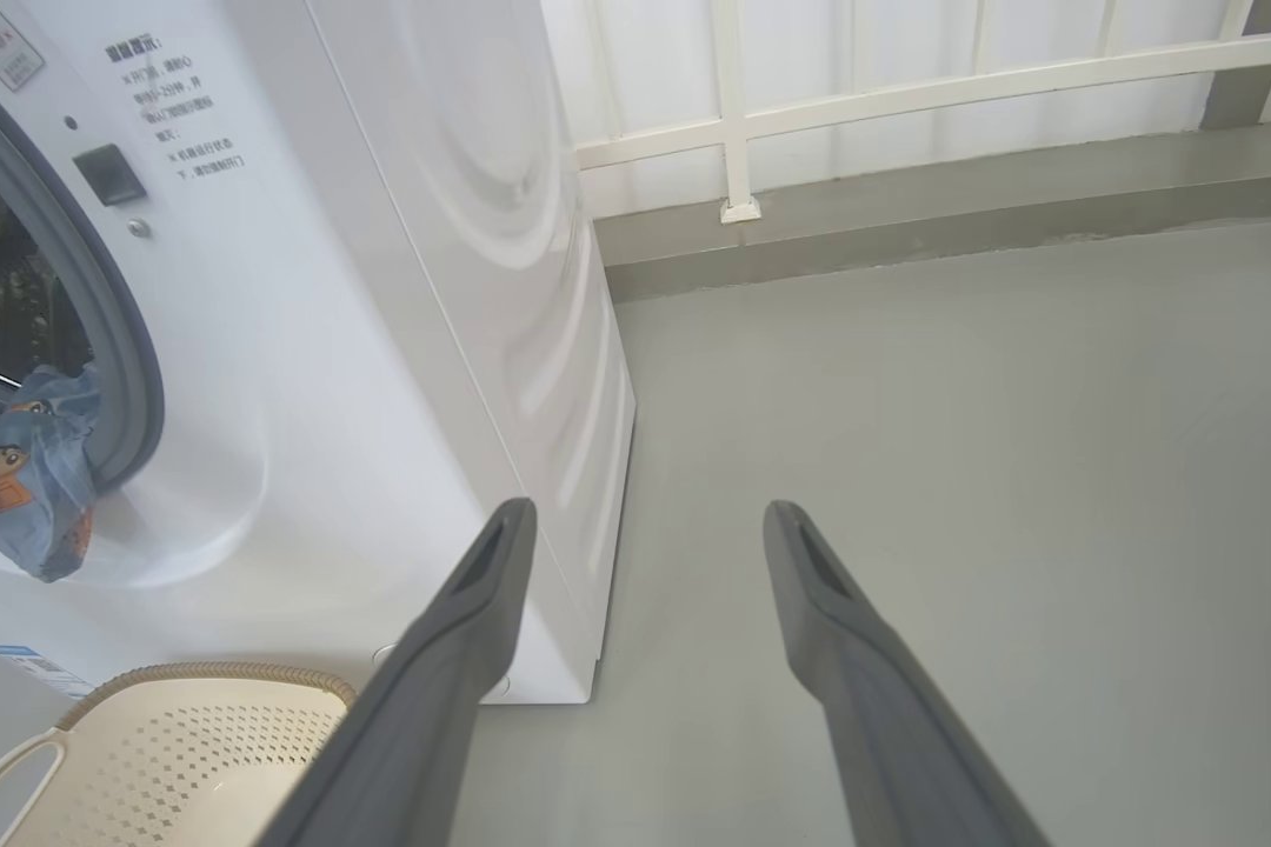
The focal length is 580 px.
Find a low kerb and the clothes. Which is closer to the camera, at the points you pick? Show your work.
Low kerb: pixel (939, 211), depth ~ 96.2 cm
Clothes: pixel (33, 472), depth ~ 36.1 cm
Comparison: 36.1 < 96.2
Closer to the camera: clothes
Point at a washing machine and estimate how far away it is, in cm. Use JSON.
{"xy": [376, 294], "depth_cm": 25.4}
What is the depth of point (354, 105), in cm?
24.5
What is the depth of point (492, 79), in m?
0.401
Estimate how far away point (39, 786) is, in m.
0.424
